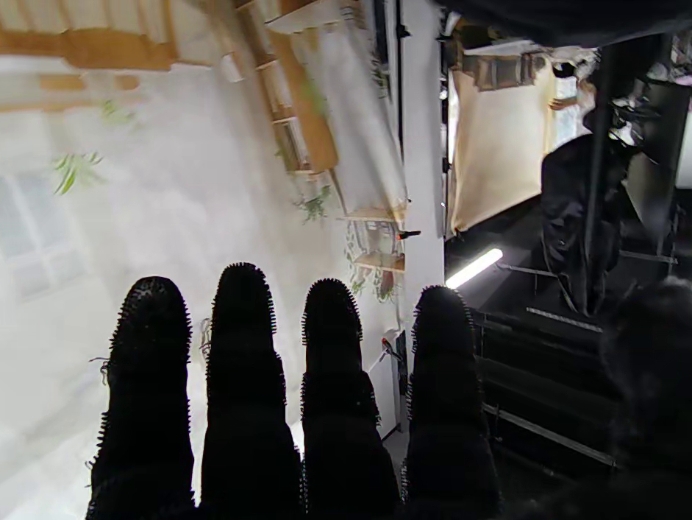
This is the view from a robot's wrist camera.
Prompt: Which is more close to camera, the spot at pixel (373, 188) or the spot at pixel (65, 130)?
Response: spot at pixel (65, 130)

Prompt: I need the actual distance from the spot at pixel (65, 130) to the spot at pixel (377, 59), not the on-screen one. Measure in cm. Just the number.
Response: 106.3

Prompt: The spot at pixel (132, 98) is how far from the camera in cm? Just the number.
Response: 60.0

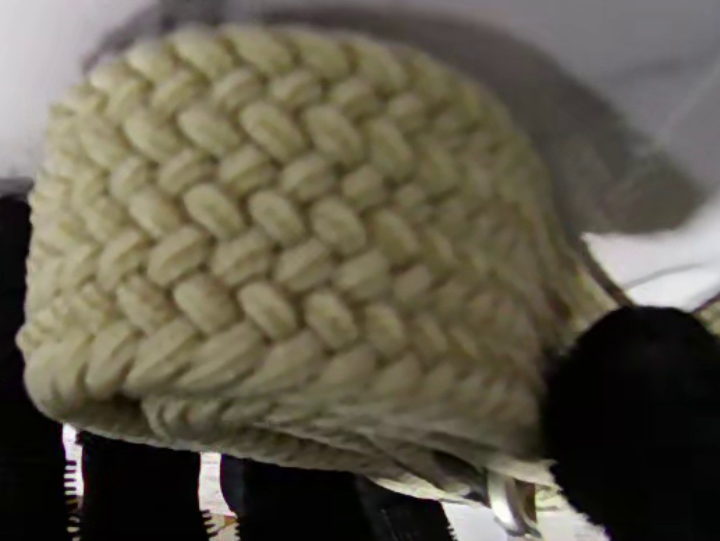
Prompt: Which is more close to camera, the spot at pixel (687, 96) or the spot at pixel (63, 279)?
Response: spot at pixel (63, 279)

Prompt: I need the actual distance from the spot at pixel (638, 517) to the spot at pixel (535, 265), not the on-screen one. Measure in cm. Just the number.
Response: 2.3

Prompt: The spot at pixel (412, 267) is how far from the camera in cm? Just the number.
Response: 6.5

